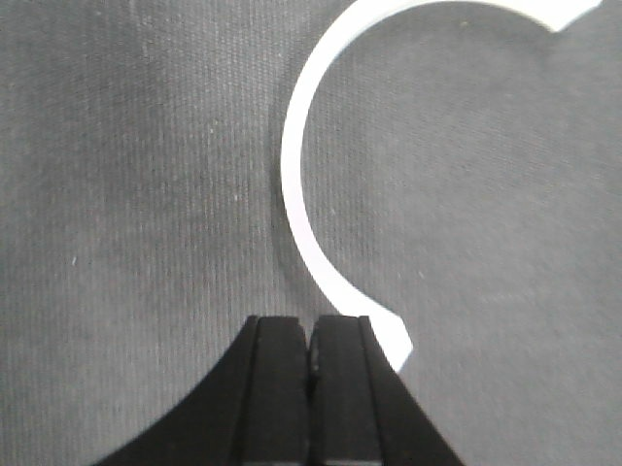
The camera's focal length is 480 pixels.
[request] Can you tell how far the spot at pixel (177,59) is from the camera?
A. 411 millimetres
B. 199 millimetres
[reply] B. 199 millimetres
[request] Of the two, the spot at pixel (475,196) and the spot at pixel (255,390), which one is farther back?
A. the spot at pixel (255,390)
B. the spot at pixel (475,196)
[reply] B. the spot at pixel (475,196)
[request] I'm wondering how far the spot at pixel (475,196) is from the spot at pixel (255,390).
A. 340 millimetres
B. 160 millimetres
C. 76 millimetres
[reply] B. 160 millimetres
[request] Where along the depth axis is the spot at pixel (346,106), counting from the camera?
A. 107 millimetres
B. 206 millimetres
[reply] B. 206 millimetres
